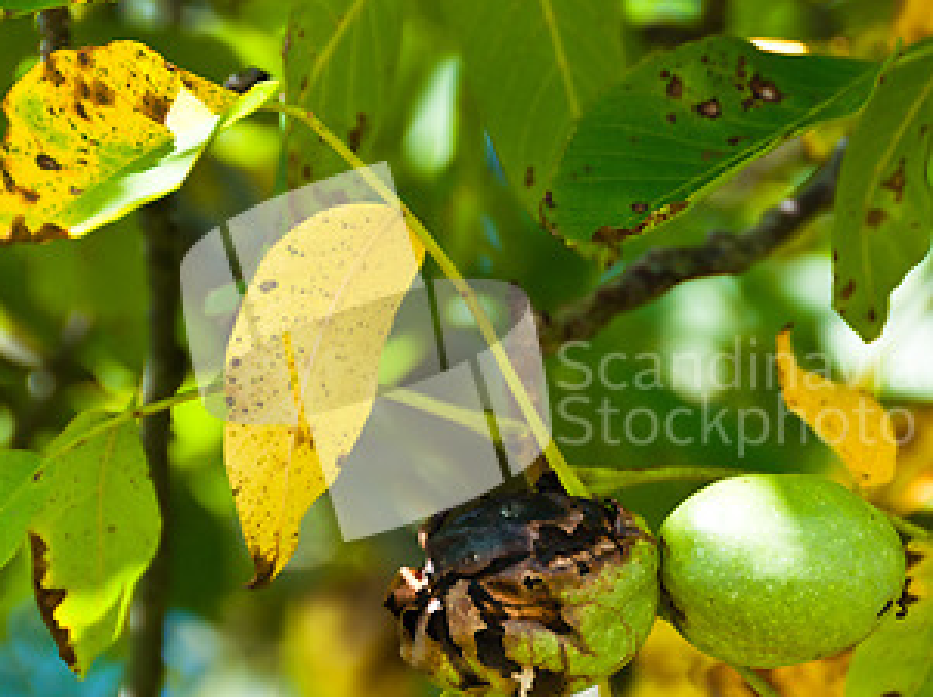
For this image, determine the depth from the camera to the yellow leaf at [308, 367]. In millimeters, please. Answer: About 453 mm.
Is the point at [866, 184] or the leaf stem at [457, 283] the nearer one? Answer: Closer: the leaf stem at [457, 283]
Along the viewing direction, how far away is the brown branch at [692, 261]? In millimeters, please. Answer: That's 611 mm.
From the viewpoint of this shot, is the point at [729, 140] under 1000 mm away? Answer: Yes.
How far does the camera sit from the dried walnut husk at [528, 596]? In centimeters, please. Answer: Around 42.7 cm.
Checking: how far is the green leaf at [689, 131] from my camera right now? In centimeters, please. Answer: About 48.3 cm.
